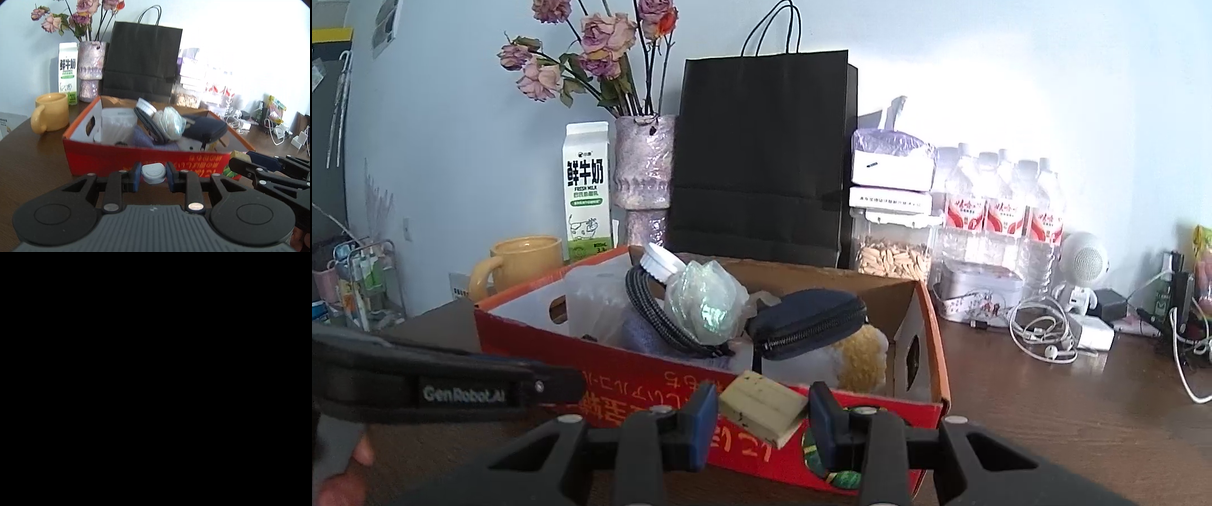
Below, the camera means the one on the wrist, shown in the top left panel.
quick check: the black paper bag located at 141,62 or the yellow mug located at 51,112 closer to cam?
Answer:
the yellow mug
